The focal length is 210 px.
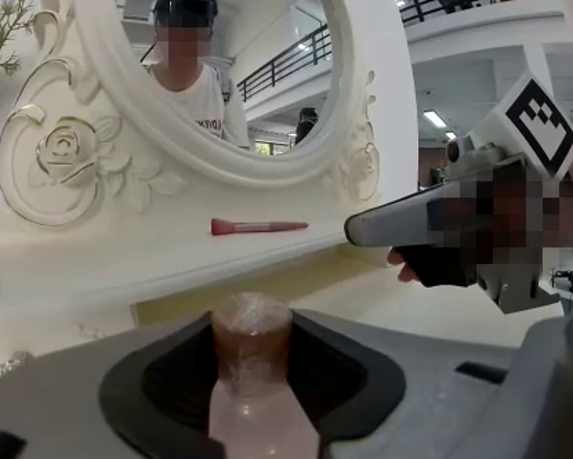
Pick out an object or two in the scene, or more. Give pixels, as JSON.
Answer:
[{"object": "oval mirror", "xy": [217, 24]}, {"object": "bottle", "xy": [257, 425]}]

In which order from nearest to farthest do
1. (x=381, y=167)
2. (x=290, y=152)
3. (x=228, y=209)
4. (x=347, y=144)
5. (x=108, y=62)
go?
(x=108, y=62) → (x=228, y=209) → (x=290, y=152) → (x=347, y=144) → (x=381, y=167)

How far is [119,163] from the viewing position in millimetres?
171

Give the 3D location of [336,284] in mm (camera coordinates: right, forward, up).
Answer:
(80, 333, -86)

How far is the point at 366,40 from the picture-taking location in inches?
16.09

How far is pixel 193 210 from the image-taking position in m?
0.242

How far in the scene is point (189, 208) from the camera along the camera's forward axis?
0.779 feet

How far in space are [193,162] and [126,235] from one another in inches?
4.60

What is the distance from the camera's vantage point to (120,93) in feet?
0.475

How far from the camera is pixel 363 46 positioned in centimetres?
39.9

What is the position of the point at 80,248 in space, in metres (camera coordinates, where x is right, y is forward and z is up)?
(-0.216, 0.158, -0.026)

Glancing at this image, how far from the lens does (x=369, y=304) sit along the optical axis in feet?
0.953

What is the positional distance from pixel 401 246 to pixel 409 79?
2.910 feet

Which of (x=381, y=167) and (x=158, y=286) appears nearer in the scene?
(x=158, y=286)

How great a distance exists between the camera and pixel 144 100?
0.162 meters

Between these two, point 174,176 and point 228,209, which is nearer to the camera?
point 174,176

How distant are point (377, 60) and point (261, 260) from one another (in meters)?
0.623
